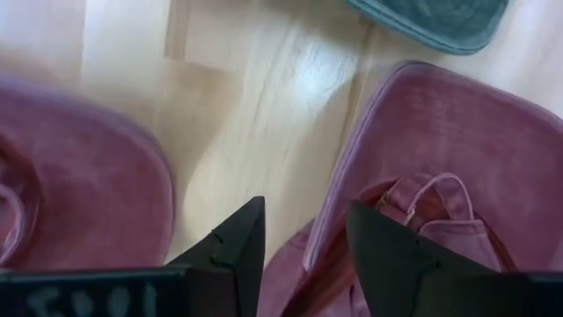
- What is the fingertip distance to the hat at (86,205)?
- Roughly 15.4 centimetres.
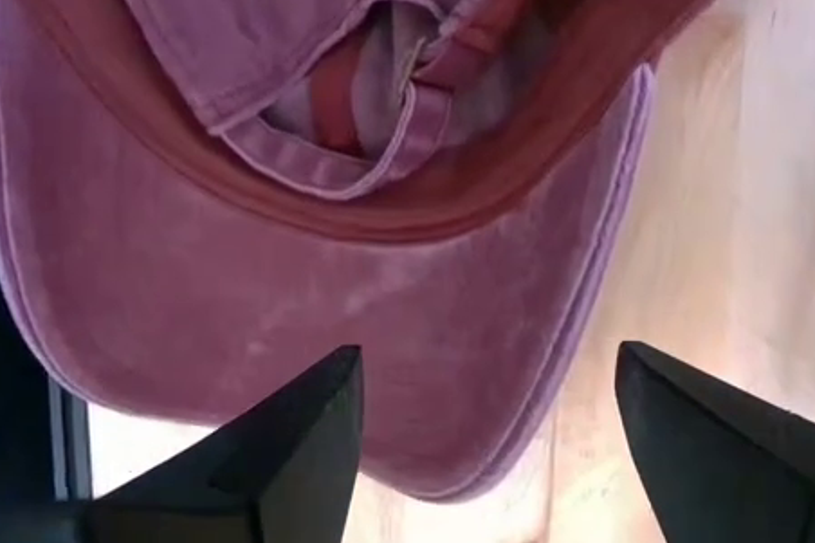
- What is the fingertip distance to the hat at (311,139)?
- Roughly 10.1 centimetres.
